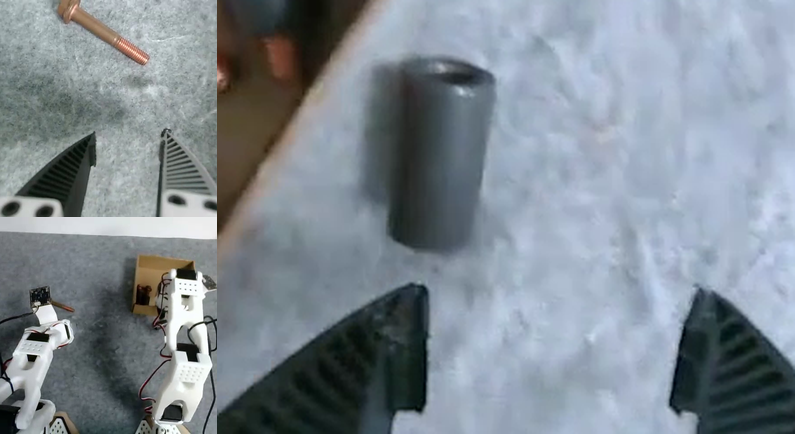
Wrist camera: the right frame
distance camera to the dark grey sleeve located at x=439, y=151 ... 15.1cm
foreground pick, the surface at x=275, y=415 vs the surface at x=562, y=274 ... the surface at x=275, y=415
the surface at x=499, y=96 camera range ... 15.6cm
